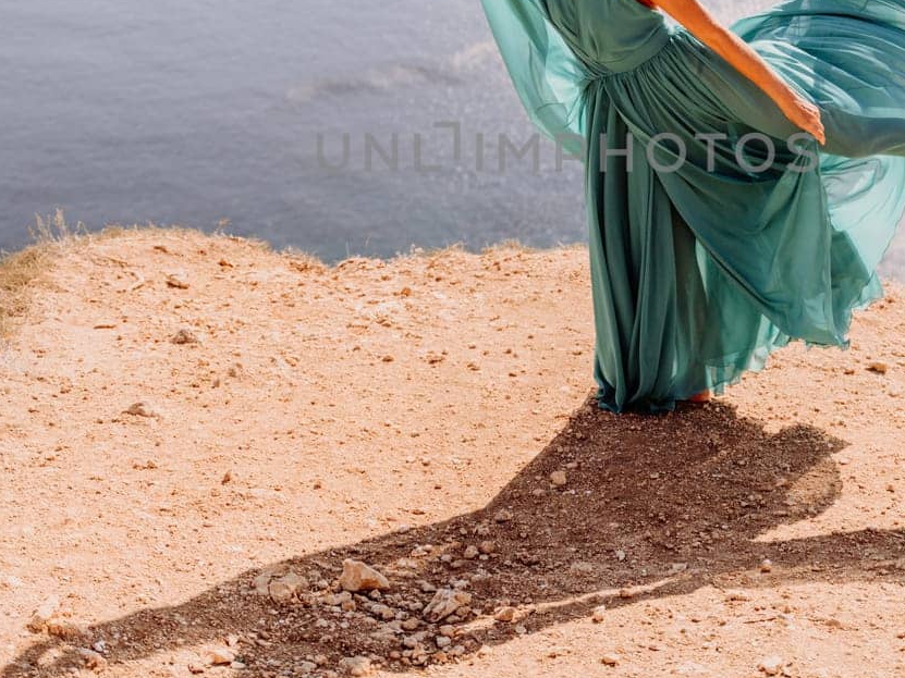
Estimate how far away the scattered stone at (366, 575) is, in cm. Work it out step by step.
Edge pixels: (340, 571), (388, 589)
Physical size ~ 18.2 cm
Apparent size = sqrt((388 - 340)**2 + (589 - 571)**2) = 51 px
Focal length ~ 1520 px
Depth = focal length * physical size / apparent size = 1520 * 18.2 / 51 = 542.4 cm
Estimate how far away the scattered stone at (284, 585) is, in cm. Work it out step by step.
Edge pixels: (253, 585), (308, 585)
Physical size ~ 19.1 cm
Apparent size = 308 - 253 = 55 px
Depth = focal length * physical size / apparent size = 1520 * 19.1 / 55 = 527.9 cm
